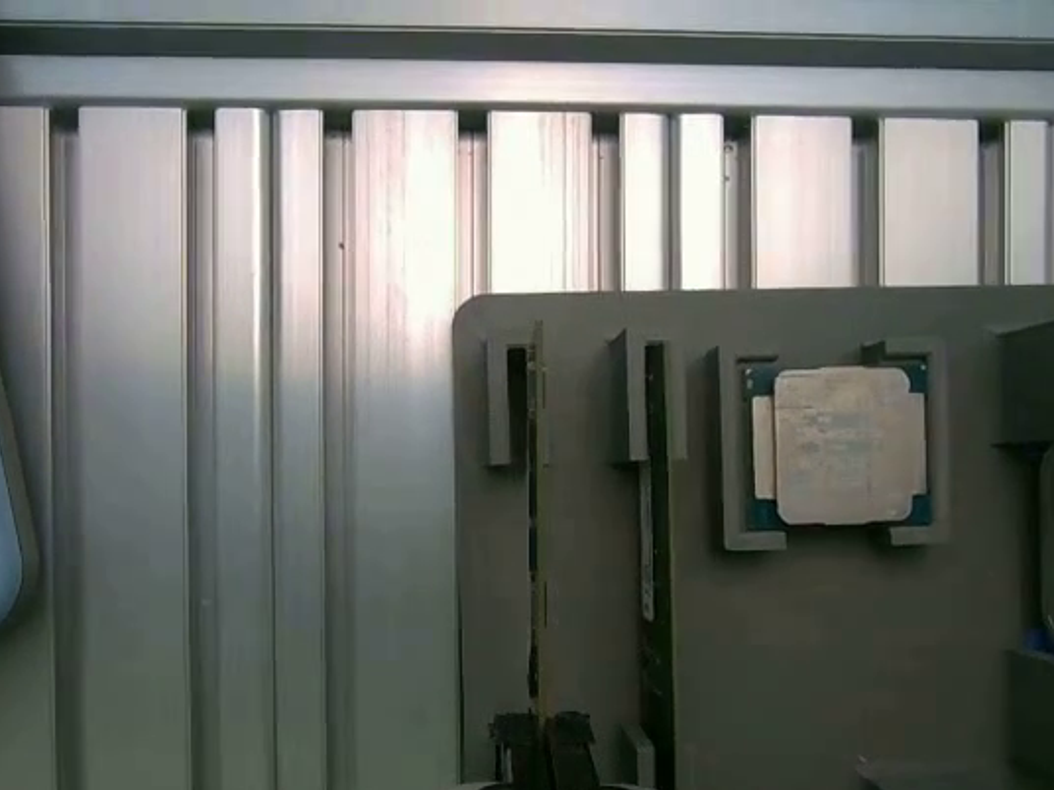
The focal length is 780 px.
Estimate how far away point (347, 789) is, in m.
0.23
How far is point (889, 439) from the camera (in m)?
0.21
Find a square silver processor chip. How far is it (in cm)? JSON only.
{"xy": [838, 456], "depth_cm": 20.8}
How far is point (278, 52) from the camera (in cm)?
22.8
